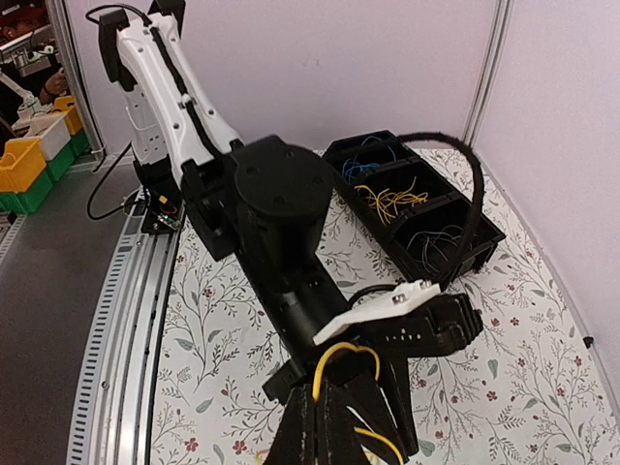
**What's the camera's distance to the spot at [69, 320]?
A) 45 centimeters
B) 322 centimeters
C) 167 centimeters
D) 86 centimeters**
A) 45 centimeters

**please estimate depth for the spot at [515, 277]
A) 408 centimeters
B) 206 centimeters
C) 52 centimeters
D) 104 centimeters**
C) 52 centimeters

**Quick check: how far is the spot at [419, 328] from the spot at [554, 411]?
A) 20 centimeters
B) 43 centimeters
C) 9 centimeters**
B) 43 centimeters

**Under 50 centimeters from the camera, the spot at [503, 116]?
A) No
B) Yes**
A) No

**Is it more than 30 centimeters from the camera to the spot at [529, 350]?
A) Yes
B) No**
A) Yes

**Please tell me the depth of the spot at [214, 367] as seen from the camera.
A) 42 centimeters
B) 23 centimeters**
A) 42 centimeters

